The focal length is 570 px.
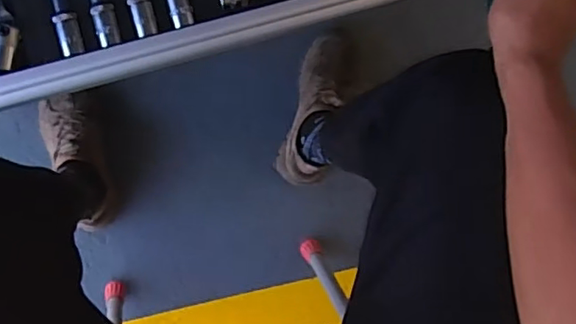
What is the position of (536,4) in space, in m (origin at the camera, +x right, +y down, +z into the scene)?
(0.187, -0.120, 0.450)

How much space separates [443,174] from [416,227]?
5.4 cm

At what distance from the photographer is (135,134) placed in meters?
1.005

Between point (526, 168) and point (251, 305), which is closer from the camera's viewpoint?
point (526, 168)

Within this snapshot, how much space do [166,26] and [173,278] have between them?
0.674 metres

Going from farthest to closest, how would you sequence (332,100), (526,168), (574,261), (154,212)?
(154,212)
(332,100)
(526,168)
(574,261)

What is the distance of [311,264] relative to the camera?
1.038 metres

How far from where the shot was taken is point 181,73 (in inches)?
39.96

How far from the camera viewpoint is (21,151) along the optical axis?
98.2 cm

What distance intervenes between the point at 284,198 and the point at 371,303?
546 mm

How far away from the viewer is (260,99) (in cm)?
105.8

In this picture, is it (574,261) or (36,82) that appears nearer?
(574,261)

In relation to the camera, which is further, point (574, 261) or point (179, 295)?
point (179, 295)

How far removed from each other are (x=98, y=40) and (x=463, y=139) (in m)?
0.324

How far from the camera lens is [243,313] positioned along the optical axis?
1063 millimetres

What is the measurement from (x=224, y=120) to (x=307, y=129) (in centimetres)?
17.4

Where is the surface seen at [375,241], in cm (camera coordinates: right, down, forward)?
(8.2, 7.5, 57.0)

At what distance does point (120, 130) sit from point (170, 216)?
18.5 centimetres

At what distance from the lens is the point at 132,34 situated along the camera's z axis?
464mm

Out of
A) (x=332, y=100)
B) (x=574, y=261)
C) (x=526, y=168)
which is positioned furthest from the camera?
(x=332, y=100)

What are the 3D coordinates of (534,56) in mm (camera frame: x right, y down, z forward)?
(180, -79, 442)

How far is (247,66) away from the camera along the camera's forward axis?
1041mm

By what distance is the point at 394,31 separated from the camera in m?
1.028
